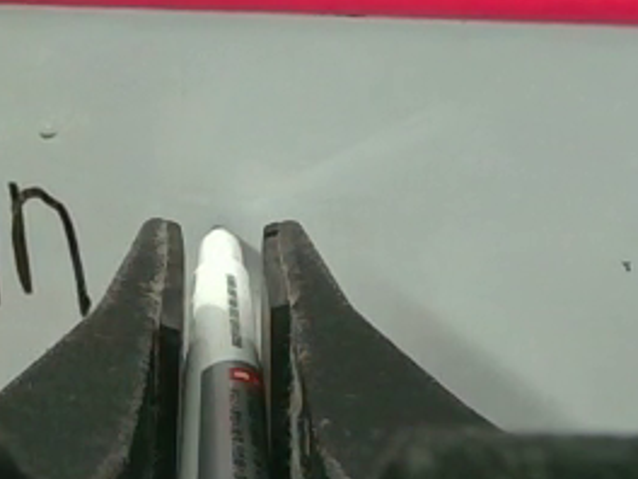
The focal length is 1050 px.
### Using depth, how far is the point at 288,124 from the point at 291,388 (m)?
They're about 0.089 m apart.

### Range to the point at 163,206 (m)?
Its depth is about 0.214 m.

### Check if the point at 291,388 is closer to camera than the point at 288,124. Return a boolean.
true

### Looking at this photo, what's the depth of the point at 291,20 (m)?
The camera is 0.185 m from the point at 291,20.

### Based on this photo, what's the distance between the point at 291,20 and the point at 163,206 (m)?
Close to 0.051 m.

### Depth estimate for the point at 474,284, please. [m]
Looks like 0.185 m.

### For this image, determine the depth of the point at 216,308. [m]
It's roughly 0.129 m from the lens.

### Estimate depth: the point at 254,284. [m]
Close to 0.142 m.

